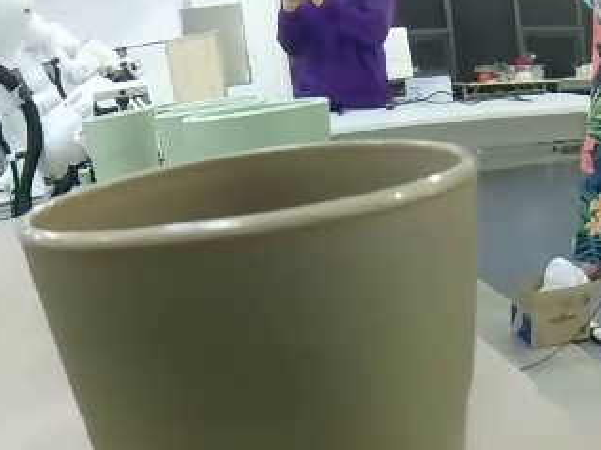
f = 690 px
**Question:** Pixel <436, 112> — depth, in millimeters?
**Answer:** Somewhere near 2187 millimeters.

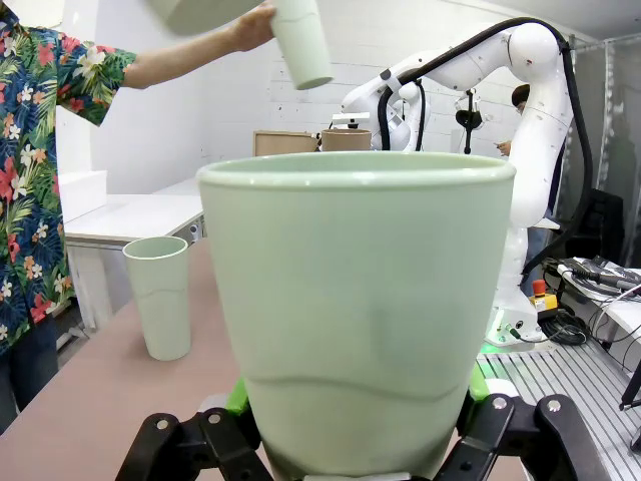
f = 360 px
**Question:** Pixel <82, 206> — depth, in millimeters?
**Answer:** Somewhere near 1201 millimeters.

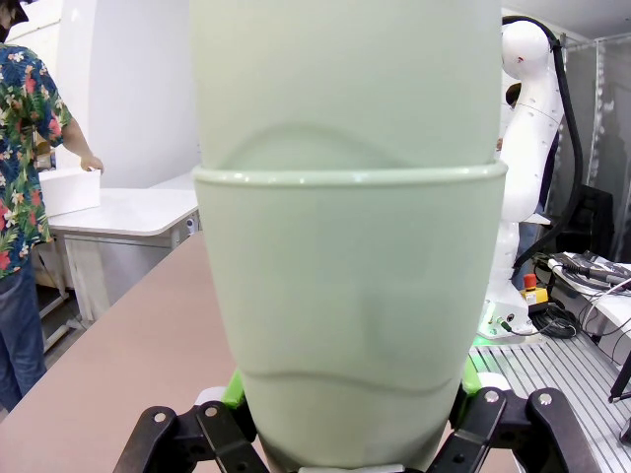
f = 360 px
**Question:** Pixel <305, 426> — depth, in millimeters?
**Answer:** Somewhere near 82 millimeters.

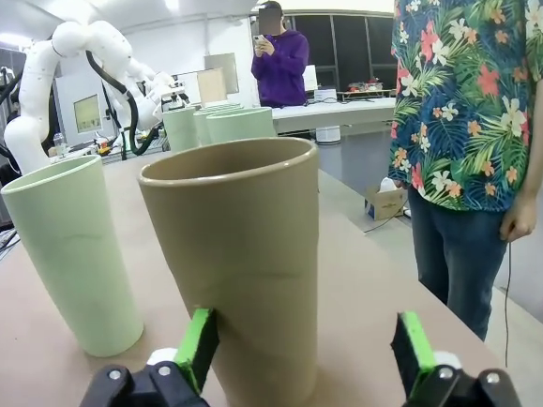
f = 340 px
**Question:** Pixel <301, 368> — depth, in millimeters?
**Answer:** Somewhere near 170 millimeters.

